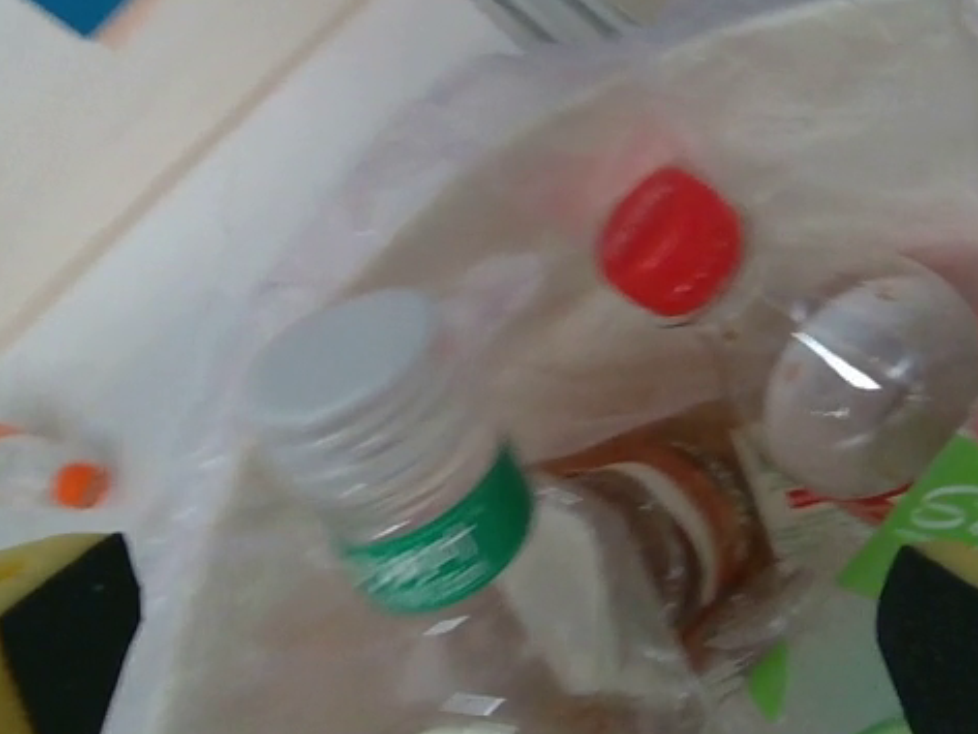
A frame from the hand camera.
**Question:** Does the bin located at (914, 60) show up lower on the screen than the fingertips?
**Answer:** no

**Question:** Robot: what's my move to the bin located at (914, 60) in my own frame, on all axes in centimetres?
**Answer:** 7.5 right, then 4.2 up, then 8.4 forward

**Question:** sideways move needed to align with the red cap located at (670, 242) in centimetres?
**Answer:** 3.4 right

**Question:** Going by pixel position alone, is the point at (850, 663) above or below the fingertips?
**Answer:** below

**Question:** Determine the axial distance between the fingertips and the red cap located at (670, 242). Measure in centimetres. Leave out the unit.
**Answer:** 8.7

